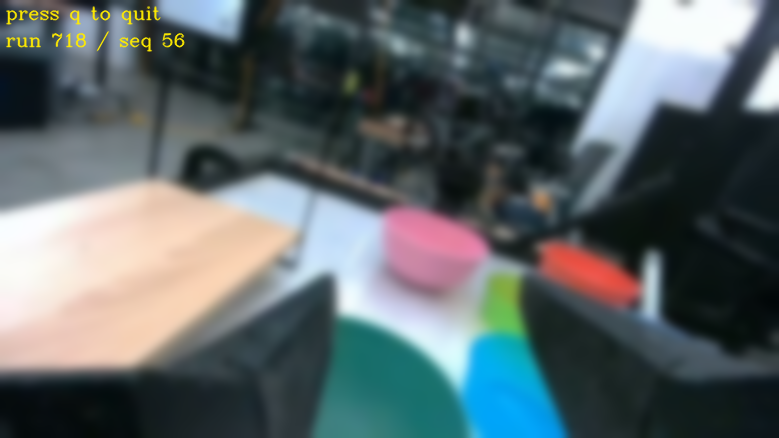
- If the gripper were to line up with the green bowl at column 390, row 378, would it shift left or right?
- Left.
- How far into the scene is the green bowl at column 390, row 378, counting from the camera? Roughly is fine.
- 29 centimeters.
